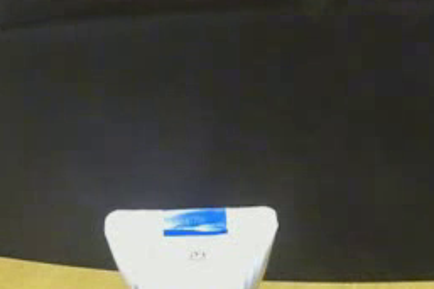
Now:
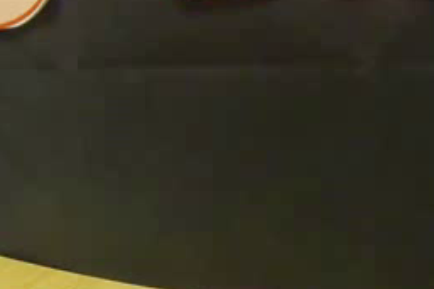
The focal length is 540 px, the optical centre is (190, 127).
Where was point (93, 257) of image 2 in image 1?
[28, 238]
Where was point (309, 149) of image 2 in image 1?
[259, 100]
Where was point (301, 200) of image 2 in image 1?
[253, 157]
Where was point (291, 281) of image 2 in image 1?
hidden
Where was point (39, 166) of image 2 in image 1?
out of view
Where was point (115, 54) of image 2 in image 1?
[41, 10]
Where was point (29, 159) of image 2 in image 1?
out of view
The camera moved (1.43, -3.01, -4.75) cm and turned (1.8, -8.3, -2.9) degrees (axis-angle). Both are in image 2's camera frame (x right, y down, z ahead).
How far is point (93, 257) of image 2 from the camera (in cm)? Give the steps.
Match in image 1: (28, 238)
Lens distortion: too large to triangulate
Depth ≈ 66.2 cm
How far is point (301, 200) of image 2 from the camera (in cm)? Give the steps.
Match in image 1: (253, 157)
Lens distortion: too large to triangulate
Depth ≈ 50.9 cm
